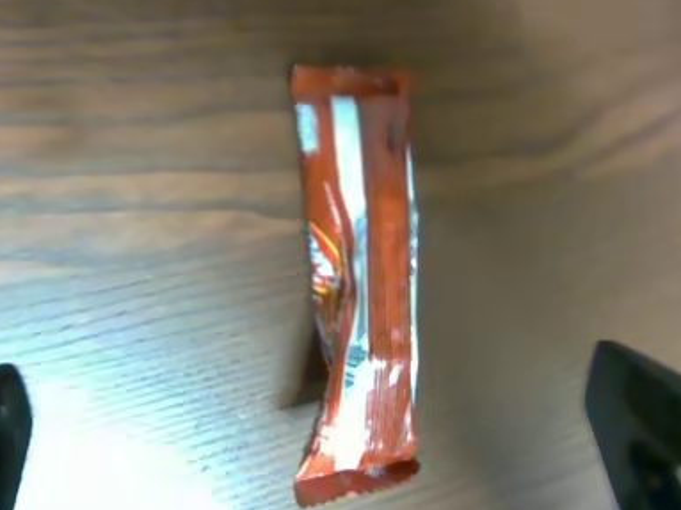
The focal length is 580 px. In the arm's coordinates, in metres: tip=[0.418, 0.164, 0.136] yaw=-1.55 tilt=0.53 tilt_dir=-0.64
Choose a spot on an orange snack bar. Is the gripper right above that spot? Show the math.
Orange snack bar: at (356, 285)
Where the gripper would land: (169, 275)
Gap right in the picture ≈ 0.066 m
Gap up in the picture ≈ -0.001 m
Picture right, in the arm's axes = (cos(yaw), sin(yaw)) = (cos(-1.55), sin(-1.55)) = (0.021, -1.000)
Picture up, in the arm's axes = (-sin(yaw), cos(yaw)) = (1.000, 0.021)
Move = gap right · picture right + gap up · picture up = 0.066 · (0.021, -1.000) + (-0.001) · (1.000, 0.021) = (0.000, -0.066) m
New position = tip + move = (0.418, 0.164) + (0.000, -0.066) = (0.418, 0.098) m
Distance to move = √(0.000² + (-0.066)²) = 0.066 m
Lined up (within 0.02 m)? 0.066 ≥ 0.02, so no
